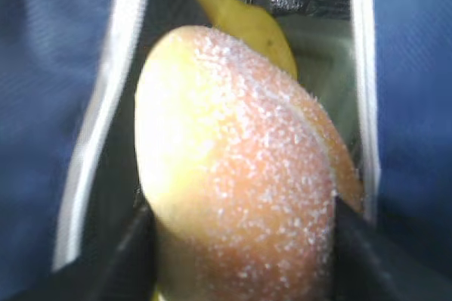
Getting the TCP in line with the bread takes 0.001 metres to the right and 0.034 metres up.
